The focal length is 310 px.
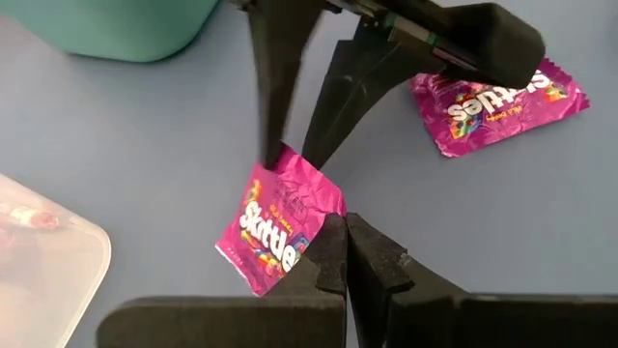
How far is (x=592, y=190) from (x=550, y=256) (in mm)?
47

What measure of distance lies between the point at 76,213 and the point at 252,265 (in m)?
0.14

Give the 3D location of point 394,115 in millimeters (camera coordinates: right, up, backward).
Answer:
(55, 41, -208)

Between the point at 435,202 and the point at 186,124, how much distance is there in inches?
6.96

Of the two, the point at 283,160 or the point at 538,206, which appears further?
the point at 538,206

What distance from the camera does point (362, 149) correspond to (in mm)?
200

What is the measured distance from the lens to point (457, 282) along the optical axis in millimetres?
160

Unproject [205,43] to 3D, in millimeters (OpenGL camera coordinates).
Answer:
(-89, 113, -262)

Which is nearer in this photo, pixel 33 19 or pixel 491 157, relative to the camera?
pixel 491 157

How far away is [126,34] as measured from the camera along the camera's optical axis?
0.733 feet

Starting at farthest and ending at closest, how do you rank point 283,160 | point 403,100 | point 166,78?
point 166,78 → point 403,100 → point 283,160

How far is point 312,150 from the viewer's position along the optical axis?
163 millimetres

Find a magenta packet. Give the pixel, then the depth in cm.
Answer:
(285, 221), 14.0 cm

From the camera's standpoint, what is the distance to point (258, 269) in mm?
151

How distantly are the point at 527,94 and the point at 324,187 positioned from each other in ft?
0.49

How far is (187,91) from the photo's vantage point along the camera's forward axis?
0.788ft

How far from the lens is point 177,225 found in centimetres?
19.3

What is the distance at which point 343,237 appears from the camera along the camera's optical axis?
0.08 m
